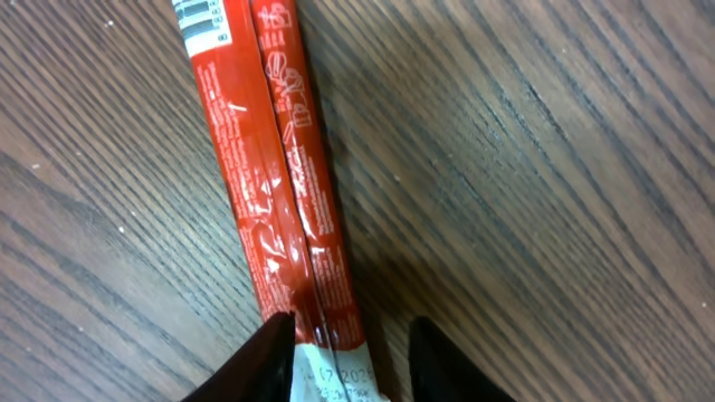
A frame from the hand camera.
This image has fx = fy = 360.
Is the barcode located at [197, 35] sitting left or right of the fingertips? Left.
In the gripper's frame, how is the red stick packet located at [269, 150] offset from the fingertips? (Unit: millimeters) Left by 20 millimeters; up by 45 millimeters; forward by 13 millimeters.
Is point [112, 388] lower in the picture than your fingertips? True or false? True.
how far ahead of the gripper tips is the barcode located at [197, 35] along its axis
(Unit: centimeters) 2.3 centimeters.
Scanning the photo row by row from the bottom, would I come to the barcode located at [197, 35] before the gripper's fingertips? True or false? False.
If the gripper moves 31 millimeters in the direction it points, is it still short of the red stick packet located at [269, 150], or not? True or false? False.
